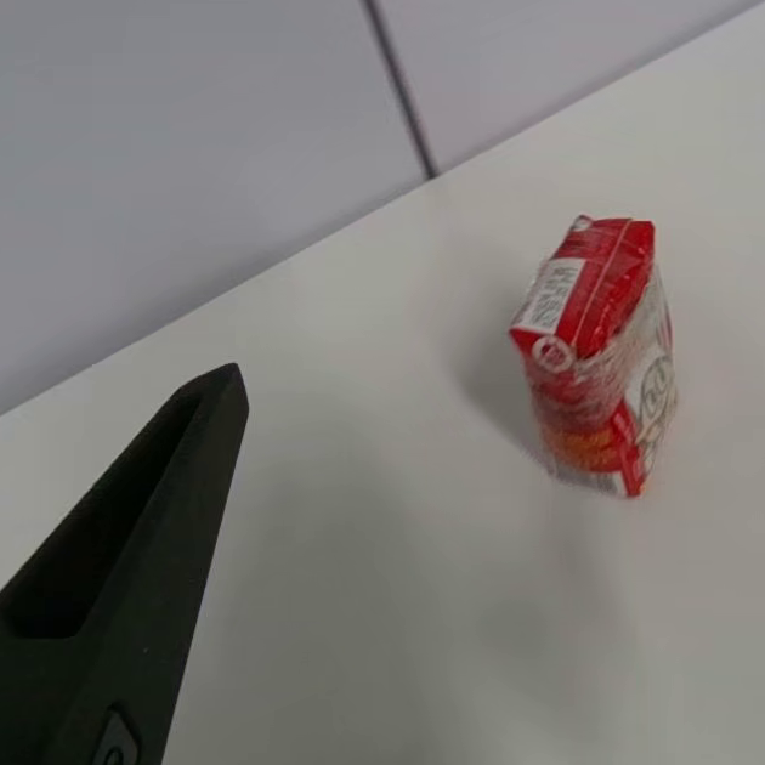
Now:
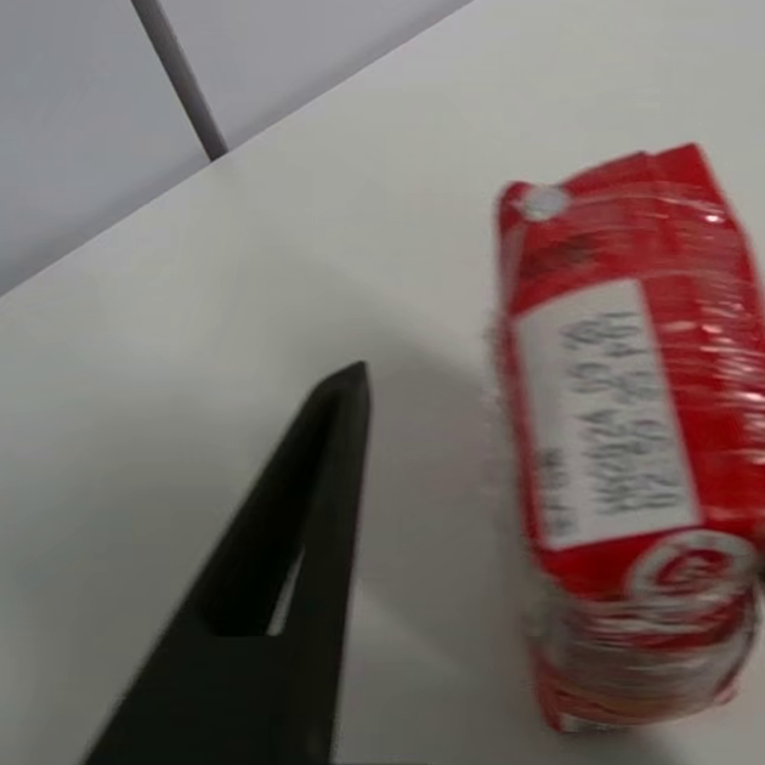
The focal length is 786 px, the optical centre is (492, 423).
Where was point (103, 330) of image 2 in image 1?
[341, 281]
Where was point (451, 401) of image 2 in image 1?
hidden
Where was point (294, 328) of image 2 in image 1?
[444, 289]
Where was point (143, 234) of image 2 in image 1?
[369, 228]
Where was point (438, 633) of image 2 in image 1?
[490, 452]
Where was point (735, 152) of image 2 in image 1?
[732, 204]
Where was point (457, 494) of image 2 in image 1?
[514, 386]
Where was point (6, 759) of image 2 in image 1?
[275, 482]
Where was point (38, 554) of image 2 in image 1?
[297, 392]
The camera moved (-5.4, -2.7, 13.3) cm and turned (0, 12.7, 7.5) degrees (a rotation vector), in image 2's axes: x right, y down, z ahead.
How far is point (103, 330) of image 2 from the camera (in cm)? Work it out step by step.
Match in image 1: (341, 281)
Lens distortion: small
Corrected for the turn = (341, 281) rotated by (0, -12.7, -7.5) degrees = (130, 305)
Disparity in x = 130 − 103 = 27 px
Pixels from centre = 130 − 492 = -362 px
Depth = (focal length × move right − pixels from centre × move ahead) / disparity = (786 × (-5.4) − (-362) × 13.3) / 27 = (-4244.4 − (-4814.6)) / 27 = 570.2 / 27 = 21.1 cm
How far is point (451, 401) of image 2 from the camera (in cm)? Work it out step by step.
Match in image 1: hidden, so can't triangulate
Depth ≈ 18.4 cm
